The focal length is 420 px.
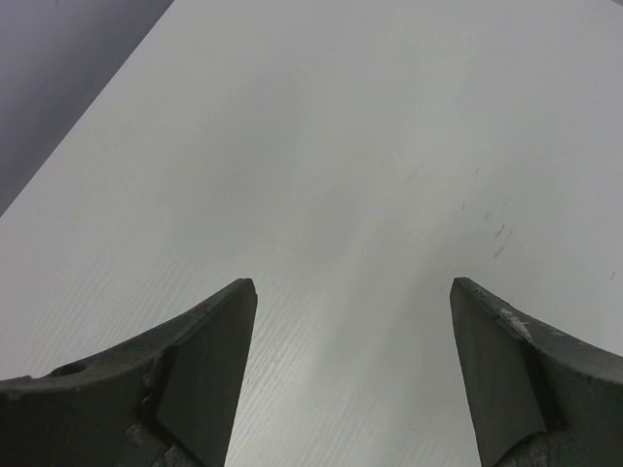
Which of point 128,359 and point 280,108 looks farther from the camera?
point 280,108

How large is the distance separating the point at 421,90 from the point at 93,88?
0.892 feet

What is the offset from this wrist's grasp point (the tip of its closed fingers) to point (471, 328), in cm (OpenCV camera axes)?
(3.1, 0.8, -3.2)

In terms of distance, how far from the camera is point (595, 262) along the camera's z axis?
296 mm

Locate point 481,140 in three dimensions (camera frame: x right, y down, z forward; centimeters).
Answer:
(13.6, -7.4, 32.2)

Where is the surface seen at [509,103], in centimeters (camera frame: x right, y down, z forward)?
(16.2, -10.6, 32.7)

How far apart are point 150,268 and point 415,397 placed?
0.211 meters

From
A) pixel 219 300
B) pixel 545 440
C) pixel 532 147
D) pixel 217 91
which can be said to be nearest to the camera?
pixel 545 440

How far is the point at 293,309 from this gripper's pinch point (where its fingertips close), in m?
0.164

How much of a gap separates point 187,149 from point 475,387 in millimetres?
286

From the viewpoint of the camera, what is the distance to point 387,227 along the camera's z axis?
1.028ft

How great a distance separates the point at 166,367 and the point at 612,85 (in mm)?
399

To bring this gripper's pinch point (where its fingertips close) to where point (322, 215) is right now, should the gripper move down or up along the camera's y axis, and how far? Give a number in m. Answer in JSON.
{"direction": "up", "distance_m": 0.033}

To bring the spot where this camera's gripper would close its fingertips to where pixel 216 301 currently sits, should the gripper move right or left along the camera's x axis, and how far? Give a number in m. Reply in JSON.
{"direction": "left", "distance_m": 0.041}

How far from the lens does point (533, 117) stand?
324 mm

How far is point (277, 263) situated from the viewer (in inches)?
12.35

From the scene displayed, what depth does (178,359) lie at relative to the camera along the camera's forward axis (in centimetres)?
8.8

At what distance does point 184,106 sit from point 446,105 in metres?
0.209

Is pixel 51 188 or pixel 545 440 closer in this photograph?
pixel 545 440

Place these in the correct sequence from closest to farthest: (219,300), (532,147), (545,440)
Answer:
(545,440) < (219,300) < (532,147)

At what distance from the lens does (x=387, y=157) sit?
0.325 metres

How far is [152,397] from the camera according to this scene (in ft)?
0.254

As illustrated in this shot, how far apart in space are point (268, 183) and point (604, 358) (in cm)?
27.5

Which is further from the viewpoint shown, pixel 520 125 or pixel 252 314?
pixel 520 125

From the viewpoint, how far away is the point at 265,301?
308mm

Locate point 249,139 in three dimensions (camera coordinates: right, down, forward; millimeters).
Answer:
(-47, -73, 336)

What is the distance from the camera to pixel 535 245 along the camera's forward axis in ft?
0.992
